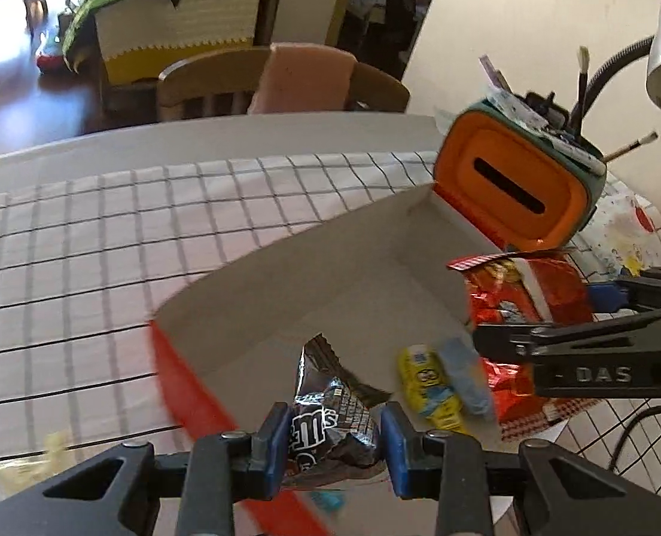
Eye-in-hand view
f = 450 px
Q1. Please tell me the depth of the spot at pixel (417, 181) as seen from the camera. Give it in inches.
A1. 22.8

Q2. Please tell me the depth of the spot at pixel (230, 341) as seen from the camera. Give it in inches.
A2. 12.9

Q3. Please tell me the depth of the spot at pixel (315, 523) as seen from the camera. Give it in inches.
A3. 7.2

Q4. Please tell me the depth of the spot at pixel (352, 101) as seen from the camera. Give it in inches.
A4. 31.3

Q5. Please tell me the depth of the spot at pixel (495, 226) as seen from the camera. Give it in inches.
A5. 20.2

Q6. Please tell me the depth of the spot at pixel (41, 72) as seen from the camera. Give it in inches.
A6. 80.7

